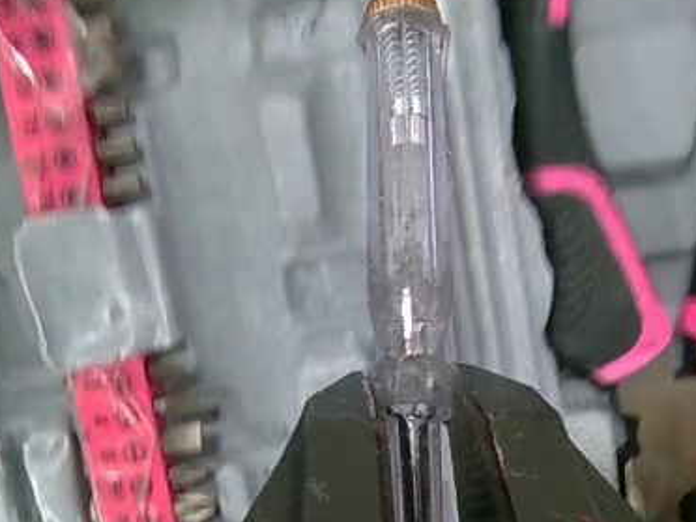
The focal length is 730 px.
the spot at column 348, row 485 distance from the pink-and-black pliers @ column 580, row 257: 89mm
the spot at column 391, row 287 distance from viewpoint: 102mm
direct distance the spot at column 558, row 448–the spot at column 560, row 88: 89mm
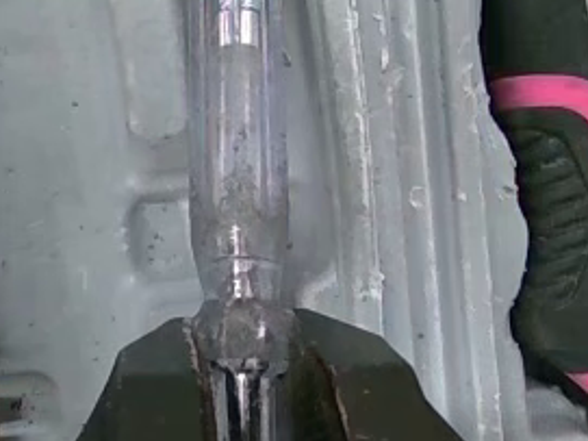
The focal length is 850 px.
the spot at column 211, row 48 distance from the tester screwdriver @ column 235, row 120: 10mm
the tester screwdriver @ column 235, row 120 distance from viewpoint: 104mm
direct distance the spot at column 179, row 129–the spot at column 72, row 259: 24mm
